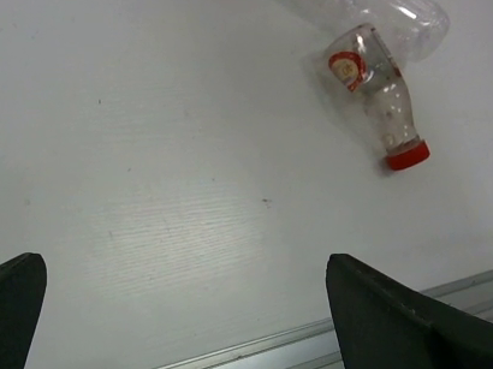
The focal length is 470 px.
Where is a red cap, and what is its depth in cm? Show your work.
Location: (404, 160)
Endpoints: (389, 165), (427, 149)
Apparent span = √((427 - 389)² + (165 - 149)²) = 41 px
Real span ≈ 3.8 cm
Distance = focal length × real span / apparent span = 470 × 3.8 / 41 = 43.6 cm
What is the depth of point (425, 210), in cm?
48.7
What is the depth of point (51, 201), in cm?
36.1
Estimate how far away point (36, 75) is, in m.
0.38
